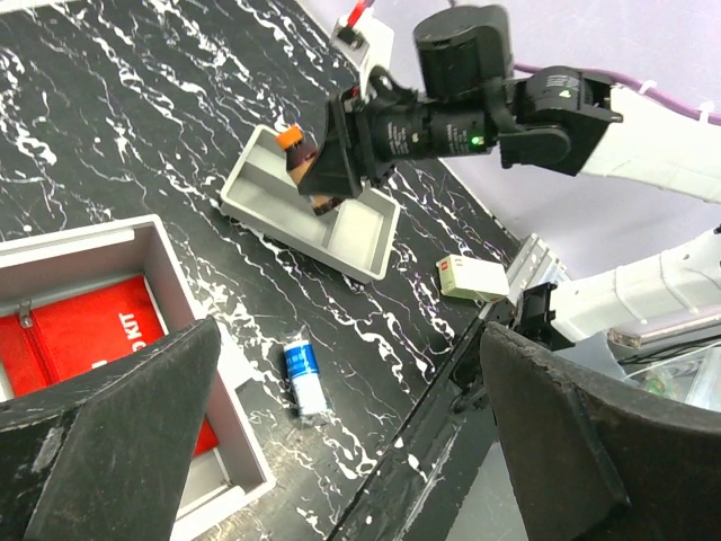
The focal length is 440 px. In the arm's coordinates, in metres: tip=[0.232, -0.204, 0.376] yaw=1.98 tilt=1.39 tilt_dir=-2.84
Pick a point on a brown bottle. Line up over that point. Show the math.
Brown bottle: pixel (301, 151)
Spot straight below the gripper: (171, 446)
Error right in the picture: about 0.058 m
Error up in the picture: about 0.293 m
Picture right, in the arm's axes = (cos(yaw), sin(yaw)) = (cos(1.98), sin(1.98)) = (-0.398, 0.917)
Picture up, in the arm's axes = (-sin(yaw), cos(yaw)) = (-0.917, -0.398)
Move = error right * picture right + error up * picture up = 0.058 * (-0.398, 0.917) + 0.293 * (-0.917, -0.398) = (-0.292, -0.063) m
Goal = tip + move = (0.232, -0.204) + (-0.292, -0.063) = (-0.060, -0.267) m
Distance to move = sqrt((-0.292)^2 + (-0.063)^2) = 0.299 m
Lined up already (within 0.02 m)? 0.299 >= 0.02, so no
